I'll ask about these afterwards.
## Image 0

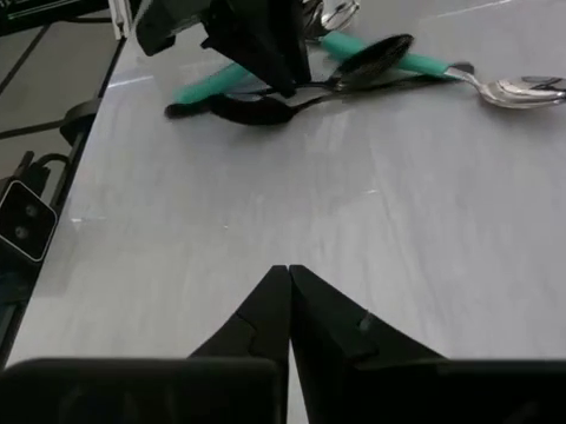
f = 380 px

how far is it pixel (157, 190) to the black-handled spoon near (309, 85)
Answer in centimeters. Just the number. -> 14.9
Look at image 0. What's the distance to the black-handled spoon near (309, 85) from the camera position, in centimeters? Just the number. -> 31.5
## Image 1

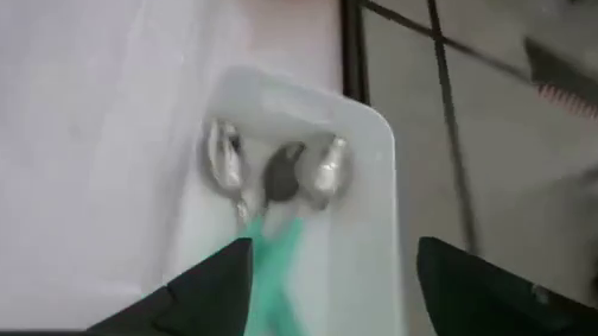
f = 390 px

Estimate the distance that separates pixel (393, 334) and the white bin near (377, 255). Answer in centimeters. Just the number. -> 5.2
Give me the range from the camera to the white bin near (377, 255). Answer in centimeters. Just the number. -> 25.5
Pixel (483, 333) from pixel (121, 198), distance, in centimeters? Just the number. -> 24.6
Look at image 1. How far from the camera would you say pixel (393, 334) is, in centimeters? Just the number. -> 21.9
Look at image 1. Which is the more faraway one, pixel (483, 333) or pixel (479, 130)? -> pixel (479, 130)
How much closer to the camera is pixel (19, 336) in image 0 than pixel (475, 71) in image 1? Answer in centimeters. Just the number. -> 195.3
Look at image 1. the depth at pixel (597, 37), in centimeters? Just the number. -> 309.9
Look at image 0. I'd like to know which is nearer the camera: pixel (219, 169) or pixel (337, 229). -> pixel (337, 229)
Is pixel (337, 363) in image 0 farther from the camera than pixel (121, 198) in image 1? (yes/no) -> No
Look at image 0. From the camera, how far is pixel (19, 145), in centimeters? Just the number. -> 173.0
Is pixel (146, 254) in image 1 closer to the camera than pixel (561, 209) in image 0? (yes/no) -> No
